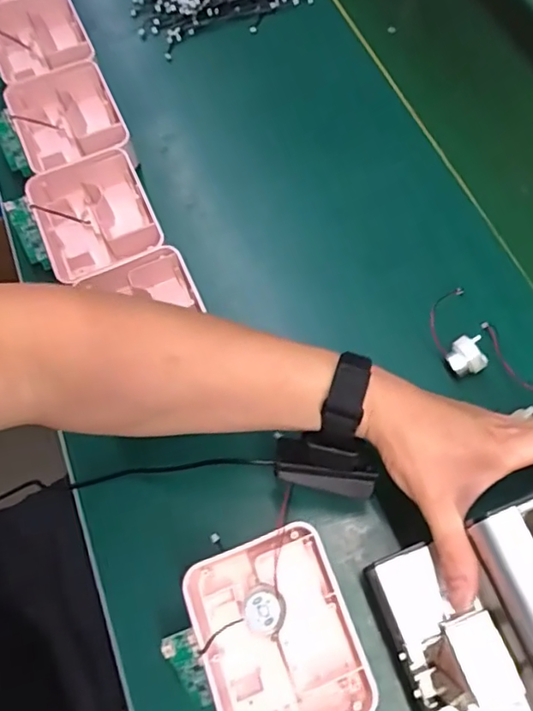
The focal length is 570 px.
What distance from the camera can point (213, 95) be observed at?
2.050 feet

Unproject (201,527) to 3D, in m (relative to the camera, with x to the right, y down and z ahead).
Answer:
(-0.054, 0.148, 0.504)

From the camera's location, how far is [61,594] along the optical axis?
53.2 cm

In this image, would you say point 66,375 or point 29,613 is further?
point 29,613

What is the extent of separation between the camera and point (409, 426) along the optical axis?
33.8cm

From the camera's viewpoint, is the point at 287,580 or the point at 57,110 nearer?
the point at 287,580

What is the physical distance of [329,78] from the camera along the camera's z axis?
0.605m

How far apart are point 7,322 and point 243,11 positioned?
1.753 feet

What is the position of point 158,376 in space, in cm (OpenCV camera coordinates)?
(-6.4, 1.2, 35.0)

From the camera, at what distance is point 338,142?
0.574 metres

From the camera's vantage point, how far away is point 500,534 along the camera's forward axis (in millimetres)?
301

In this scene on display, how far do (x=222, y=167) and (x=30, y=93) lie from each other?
21.2cm

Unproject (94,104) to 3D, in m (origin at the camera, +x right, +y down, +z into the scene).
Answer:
(-0.189, -0.280, 0.635)

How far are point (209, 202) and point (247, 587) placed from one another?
0.365 metres

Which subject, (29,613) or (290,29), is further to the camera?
(290,29)

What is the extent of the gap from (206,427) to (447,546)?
0.549 feet

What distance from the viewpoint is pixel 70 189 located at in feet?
1.826

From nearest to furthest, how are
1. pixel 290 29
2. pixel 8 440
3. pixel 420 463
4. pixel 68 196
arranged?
pixel 420 463 < pixel 68 196 < pixel 290 29 < pixel 8 440

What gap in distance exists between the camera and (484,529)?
306 mm

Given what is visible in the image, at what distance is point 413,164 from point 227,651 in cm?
45.4

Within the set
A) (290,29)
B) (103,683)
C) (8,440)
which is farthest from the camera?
(8,440)

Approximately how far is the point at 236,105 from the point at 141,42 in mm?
163

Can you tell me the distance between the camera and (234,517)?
19.33 inches
